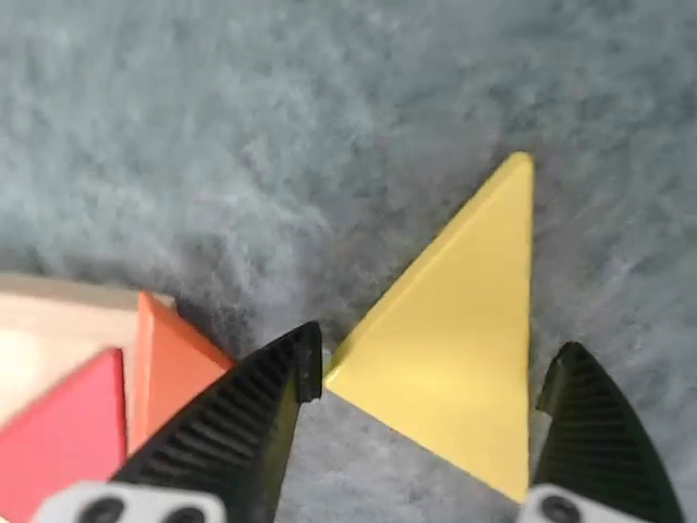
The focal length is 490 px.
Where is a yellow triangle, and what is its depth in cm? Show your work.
Pixel: (433, 362)
Edges: (358, 323), (527, 327)
Apparent span = √((527 − 358)² + (327 − 323)²) = 169 px
Real span ≈ 3.7 cm
Distance from the camera = focal length × real span / apparent span = 490 × 3.7 / 169 = 10.7 cm
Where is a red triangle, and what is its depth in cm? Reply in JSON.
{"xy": [66, 440], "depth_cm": 12.3}
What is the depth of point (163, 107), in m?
0.100
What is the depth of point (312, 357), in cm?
10.9
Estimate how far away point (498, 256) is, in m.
0.102
